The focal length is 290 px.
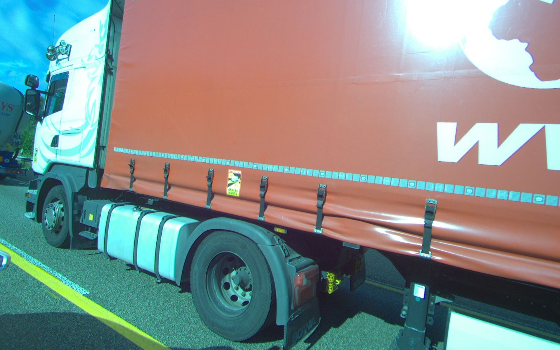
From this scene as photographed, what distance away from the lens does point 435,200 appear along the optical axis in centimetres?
223

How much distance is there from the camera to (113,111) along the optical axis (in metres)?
4.37

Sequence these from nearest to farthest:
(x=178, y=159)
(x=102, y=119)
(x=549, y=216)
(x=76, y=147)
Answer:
1. (x=549, y=216)
2. (x=178, y=159)
3. (x=102, y=119)
4. (x=76, y=147)

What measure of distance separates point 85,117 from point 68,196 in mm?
1199

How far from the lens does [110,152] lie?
14.4ft

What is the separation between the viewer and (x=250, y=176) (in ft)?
10.0

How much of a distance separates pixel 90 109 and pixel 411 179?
14.3 ft

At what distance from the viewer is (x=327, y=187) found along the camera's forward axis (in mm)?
2665

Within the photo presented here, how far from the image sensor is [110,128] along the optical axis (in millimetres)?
4357

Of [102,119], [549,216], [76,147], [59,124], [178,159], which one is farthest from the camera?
[59,124]

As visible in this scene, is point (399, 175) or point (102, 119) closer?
point (399, 175)

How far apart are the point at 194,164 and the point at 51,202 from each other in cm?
322

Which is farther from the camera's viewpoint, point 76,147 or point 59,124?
point 59,124

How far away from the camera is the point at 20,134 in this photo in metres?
11.3

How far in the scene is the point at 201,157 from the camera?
2828mm

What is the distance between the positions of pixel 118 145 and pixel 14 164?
11.2 m

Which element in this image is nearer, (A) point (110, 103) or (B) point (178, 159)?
(B) point (178, 159)

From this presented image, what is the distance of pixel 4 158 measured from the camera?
35.2 ft

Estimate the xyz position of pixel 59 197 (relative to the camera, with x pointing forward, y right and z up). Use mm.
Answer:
(4565, -3523, -214)

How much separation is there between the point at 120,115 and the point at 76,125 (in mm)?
759

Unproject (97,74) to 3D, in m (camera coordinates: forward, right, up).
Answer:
(4.21, -2.68, 1.53)

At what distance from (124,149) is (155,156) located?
67cm

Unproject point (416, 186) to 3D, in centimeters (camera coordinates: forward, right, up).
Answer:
(223, 105, -3)
